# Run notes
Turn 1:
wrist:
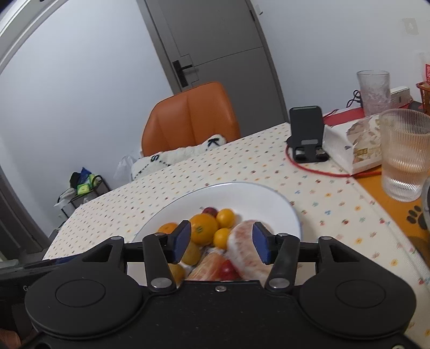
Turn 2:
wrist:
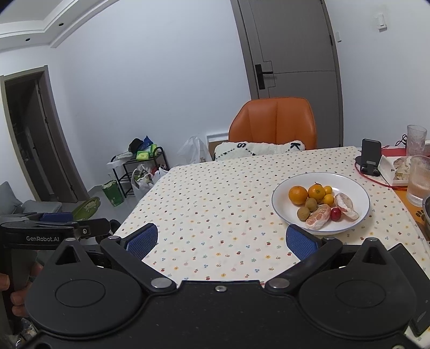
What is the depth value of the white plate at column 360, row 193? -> ~35 cm
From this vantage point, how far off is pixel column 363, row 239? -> ~28 cm
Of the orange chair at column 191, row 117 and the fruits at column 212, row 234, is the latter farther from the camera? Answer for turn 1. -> no
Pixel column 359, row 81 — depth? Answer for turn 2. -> ~114 cm
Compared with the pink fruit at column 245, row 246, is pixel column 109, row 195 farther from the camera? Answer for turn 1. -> yes
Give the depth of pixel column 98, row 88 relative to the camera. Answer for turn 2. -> ~190 cm
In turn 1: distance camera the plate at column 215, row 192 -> ~28 cm
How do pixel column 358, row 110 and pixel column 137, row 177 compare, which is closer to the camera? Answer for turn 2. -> pixel column 358, row 110
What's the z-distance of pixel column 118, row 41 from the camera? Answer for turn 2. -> ~161 cm
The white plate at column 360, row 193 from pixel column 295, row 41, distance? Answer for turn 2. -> ~171 cm
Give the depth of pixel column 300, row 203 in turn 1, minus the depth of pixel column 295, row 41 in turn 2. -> -117 cm
